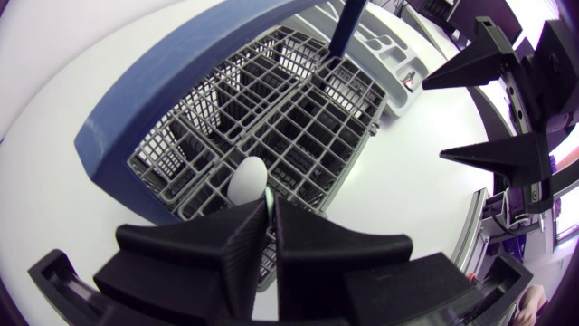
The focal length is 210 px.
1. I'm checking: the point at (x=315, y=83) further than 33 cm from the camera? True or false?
false
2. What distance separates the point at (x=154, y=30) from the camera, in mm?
350 mm
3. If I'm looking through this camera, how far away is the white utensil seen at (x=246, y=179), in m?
0.114 m
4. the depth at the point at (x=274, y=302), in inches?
7.5 in
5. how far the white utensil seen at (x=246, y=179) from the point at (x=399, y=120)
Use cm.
34.7 cm
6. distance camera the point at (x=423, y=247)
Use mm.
246 mm
